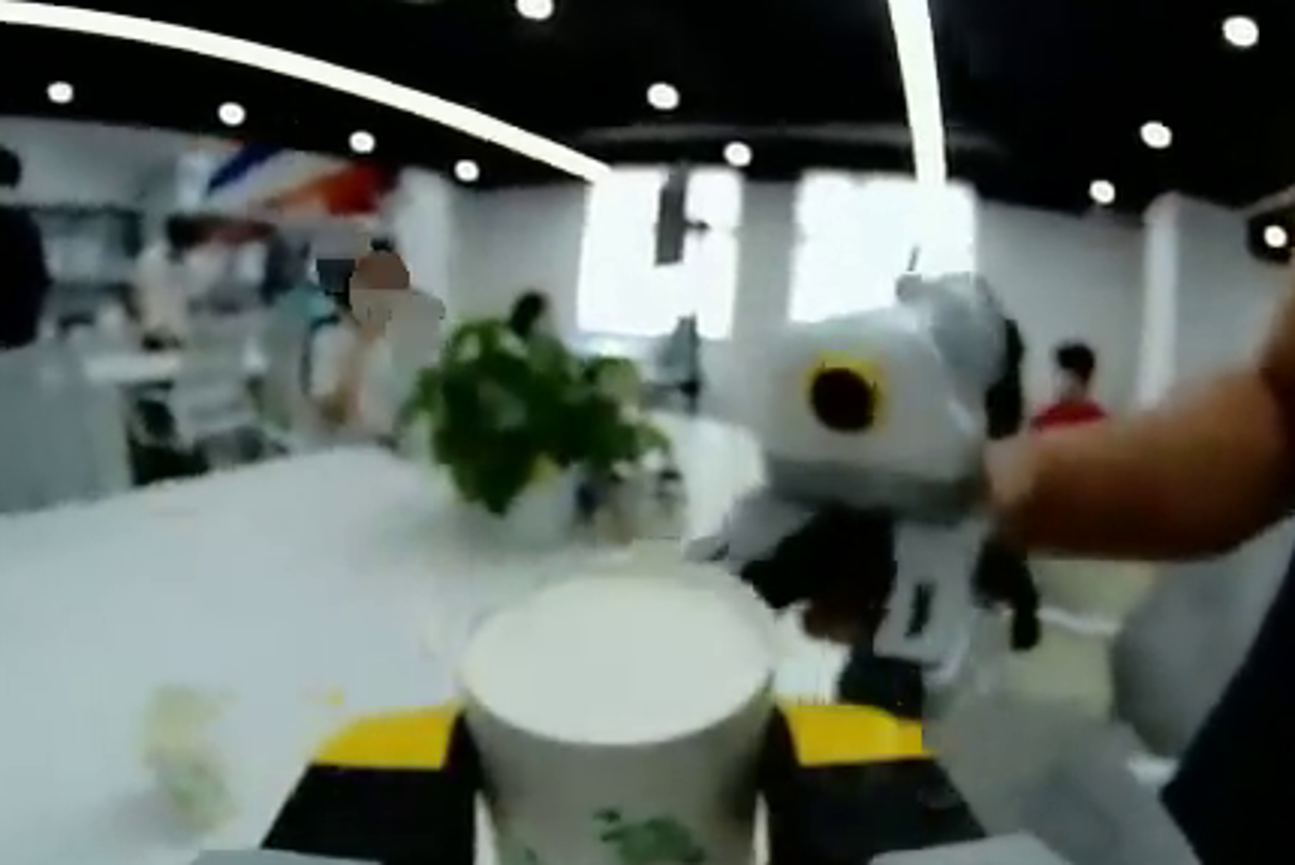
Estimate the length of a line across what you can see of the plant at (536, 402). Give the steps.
True size ≈ 29.4 cm
Opposite edges: (432, 450), (624, 362)
Apparent size = √((624 − 432)² + (450 − 362)²) = 211 px
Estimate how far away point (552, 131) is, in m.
5.48
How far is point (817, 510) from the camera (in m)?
0.22
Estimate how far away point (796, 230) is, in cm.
532.7
